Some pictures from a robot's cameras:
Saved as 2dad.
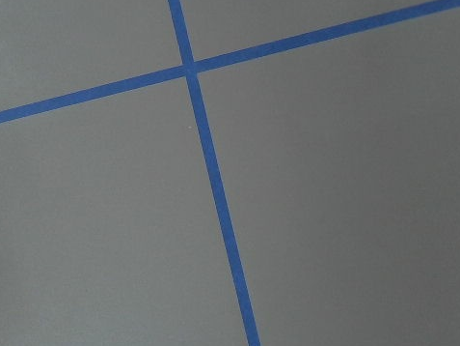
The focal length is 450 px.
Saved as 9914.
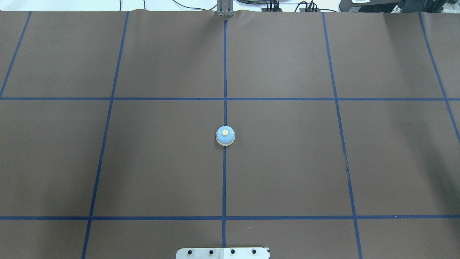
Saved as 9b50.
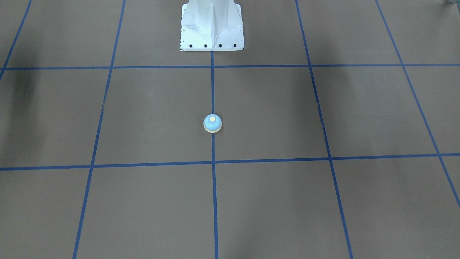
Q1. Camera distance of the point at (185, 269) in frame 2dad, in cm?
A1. 39.2 cm

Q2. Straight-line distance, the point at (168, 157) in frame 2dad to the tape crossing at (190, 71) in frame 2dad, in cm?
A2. 7.7 cm

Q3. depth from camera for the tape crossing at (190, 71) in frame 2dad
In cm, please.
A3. 37.9 cm

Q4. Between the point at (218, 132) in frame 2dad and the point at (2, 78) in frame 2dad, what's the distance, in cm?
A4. 19.7 cm

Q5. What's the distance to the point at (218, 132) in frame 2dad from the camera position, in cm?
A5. 38.3 cm

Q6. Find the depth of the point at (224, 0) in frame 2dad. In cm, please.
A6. 37.5 cm

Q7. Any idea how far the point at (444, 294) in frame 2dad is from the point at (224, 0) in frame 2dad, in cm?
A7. 30.8 cm

